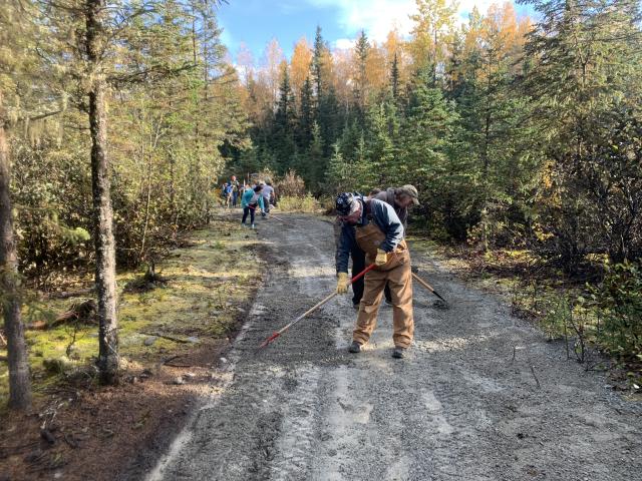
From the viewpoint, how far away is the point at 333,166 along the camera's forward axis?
27.1m

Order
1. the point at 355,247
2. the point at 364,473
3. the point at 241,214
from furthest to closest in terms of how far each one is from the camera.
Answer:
the point at 241,214
the point at 355,247
the point at 364,473

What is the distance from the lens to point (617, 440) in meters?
3.27

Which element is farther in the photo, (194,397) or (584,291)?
(584,291)

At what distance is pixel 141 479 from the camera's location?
2.93 metres

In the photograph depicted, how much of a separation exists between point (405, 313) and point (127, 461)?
132 inches

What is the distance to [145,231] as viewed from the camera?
28.8 ft

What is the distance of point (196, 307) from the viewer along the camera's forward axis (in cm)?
681

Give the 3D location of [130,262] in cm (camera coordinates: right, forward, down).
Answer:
(-405, 870, 46)

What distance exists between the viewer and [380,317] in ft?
21.1

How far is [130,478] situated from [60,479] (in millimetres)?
474

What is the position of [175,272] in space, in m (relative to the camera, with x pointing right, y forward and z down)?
(-3.12, 8.73, 0.68)

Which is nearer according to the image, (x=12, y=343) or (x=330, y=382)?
(x=12, y=343)

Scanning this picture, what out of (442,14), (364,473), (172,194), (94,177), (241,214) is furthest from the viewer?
(442,14)

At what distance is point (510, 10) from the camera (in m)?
56.2

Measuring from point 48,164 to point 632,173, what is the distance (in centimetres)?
975

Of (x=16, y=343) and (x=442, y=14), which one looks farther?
(x=442, y=14)

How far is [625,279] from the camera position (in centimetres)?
633

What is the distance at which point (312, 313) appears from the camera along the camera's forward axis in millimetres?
6609

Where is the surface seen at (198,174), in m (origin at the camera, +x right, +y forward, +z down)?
(-4.31, 14.30, -2.30)

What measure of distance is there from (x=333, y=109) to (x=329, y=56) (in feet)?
38.6

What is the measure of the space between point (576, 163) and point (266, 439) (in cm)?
719

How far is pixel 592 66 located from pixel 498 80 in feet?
7.57
